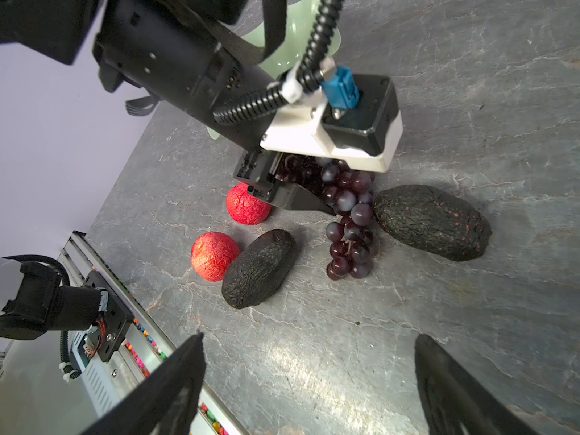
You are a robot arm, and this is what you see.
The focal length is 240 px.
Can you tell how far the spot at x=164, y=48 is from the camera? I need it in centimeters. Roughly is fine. The camera is 15 centimeters from the spot at x=164, y=48.
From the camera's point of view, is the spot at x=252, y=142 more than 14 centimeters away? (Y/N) Y
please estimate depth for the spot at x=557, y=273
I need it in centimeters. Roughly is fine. I'd estimate 16 centimeters.
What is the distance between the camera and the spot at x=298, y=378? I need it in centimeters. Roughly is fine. I'd say 23 centimeters.
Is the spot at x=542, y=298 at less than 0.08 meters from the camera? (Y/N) N
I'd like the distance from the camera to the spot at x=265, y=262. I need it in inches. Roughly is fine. Looks like 10 inches.
